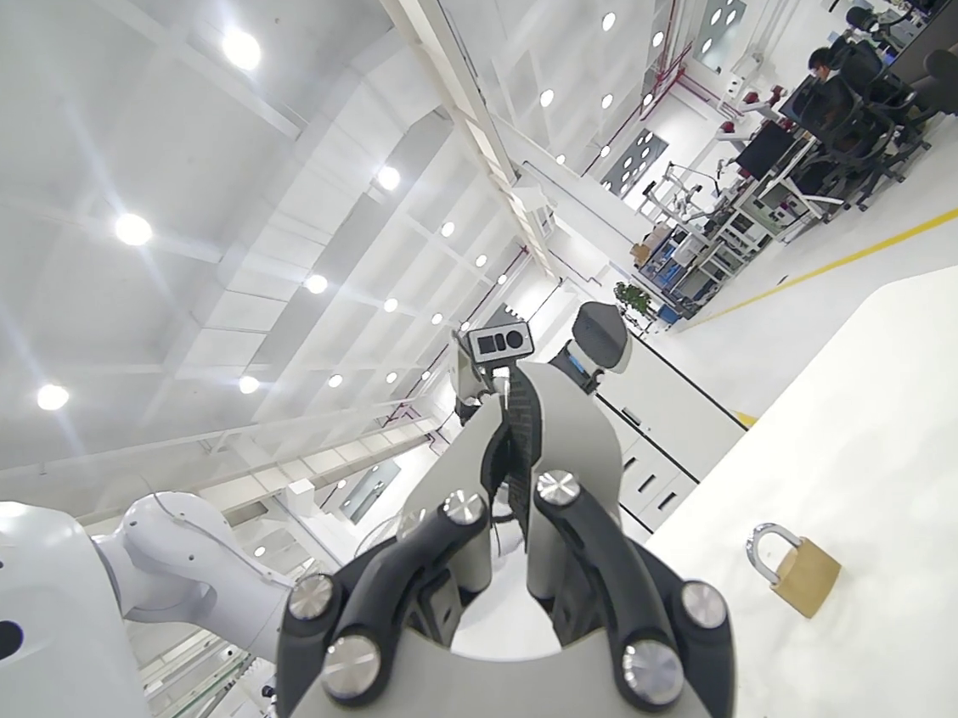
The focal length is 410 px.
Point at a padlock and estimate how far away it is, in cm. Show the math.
Location: (807, 575)
Opposite edges: (772, 587), (809, 540)
Size in the image = √((809 − 772)² + (587 − 540)²) = 60 px
True size ≈ 4.3 cm
Distance from the camera = focal length × true size ÷ size in the image = 410 × 4.3 ÷ 60 = 29.4 cm
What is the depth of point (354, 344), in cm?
507.4
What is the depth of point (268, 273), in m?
3.344
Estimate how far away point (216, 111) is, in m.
2.354
